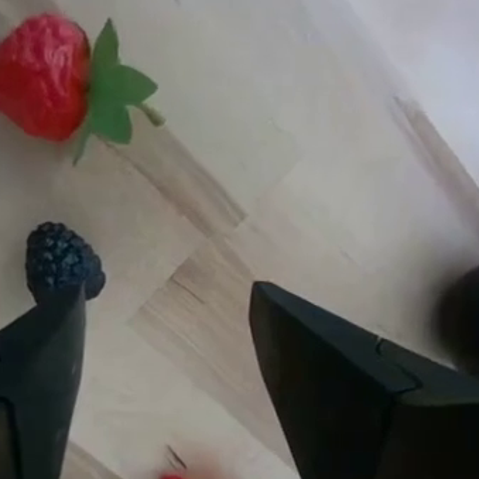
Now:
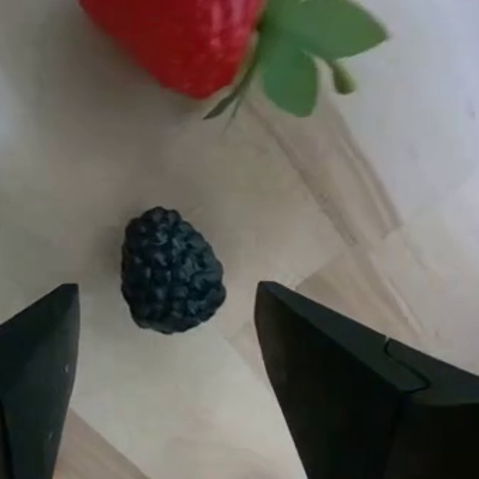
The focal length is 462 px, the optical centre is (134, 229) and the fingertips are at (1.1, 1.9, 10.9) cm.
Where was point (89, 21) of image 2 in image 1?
out of view
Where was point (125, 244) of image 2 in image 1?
[27, 251]
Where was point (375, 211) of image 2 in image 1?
[222, 208]
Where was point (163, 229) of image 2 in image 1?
[50, 236]
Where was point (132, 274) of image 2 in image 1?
[31, 271]
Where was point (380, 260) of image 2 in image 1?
[235, 244]
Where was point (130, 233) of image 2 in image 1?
[29, 243]
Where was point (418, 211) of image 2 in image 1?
[256, 203]
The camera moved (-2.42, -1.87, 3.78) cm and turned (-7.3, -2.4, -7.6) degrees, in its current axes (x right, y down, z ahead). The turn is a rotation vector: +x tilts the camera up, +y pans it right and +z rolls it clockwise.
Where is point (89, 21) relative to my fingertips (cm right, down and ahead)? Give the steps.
Match in image 1: out of view, so can't triangulate
Estimated depth ≈ 9.7 cm
Right of the camera = (x − centre x) × depth ÷ focal length = (89 − 134) × 9.7 ÷ 462 = -0.9 cm
Down from the camera = (y − centre y) × depth ÷ focal length = (21 − 229) × 9.7 ÷ 462 = -4.4 cm
Offset = (right, down, depth) − fingertips = (-0.9, -4.4, 9.7) − (1.1, 1.9, 10.9) = (-2.0, -6.3, -1.2) cm
Would the fingertips close on that exact spot? no
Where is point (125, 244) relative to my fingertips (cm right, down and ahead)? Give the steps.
Match in image 1: (27, 251)
Lens distortion: small
With the camera's turn undone = (27, 251) rotated by (7.3, 2.4, 7.6) degrees = (49, 179)
Shift in x = 49 − 125 = -76 px
Pixels from centre = 49 − 134 = -85 px
Depth = (focal length × move right − pixels from centre × move ahead) ÷ shift = (462 × (-2.42) − (-85) × 3.78) ÷ (-76) = (-1118.04 − (-321.3)) ÷ (-76) = -796.74 ÷ (-76) = 10.5 cm
Right of the camera = (x − centre x) × depth ÷ focal length = (125 − 134) × 10.5 ÷ 462 = -0.2 cm
Down from the camera = (y − centre y) × depth ÷ focal length = (244 − 229) × 10.5 ÷ 462 = 0.3 cm
Offset = (right, down, depth) − fingertips = (-0.2, 0.3, 10.5) − (1.1, 1.9, 10.9) = (-1.3, -1.6, -0.4) cm
Would the fingertips close on that exact spot? maybe
